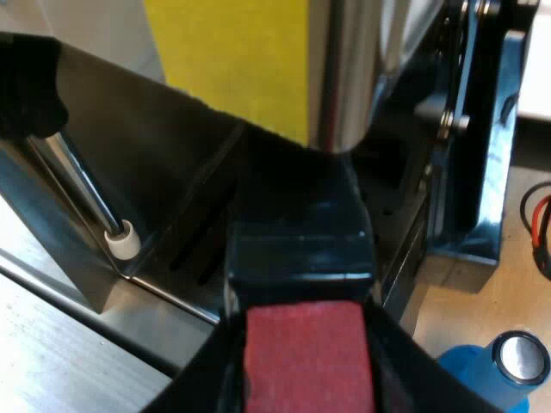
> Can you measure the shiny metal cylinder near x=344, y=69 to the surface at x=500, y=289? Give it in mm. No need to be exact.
281 mm
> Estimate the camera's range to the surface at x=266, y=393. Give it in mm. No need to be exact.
79 mm
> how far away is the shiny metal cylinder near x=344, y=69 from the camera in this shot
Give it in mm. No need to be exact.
66 mm
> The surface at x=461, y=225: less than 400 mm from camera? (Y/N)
Y
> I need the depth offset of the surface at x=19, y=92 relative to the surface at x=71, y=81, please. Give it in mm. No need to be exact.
-34 mm
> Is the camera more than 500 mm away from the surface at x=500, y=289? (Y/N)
N
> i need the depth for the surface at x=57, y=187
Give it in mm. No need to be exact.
195 mm
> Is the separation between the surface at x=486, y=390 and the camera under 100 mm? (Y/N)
N
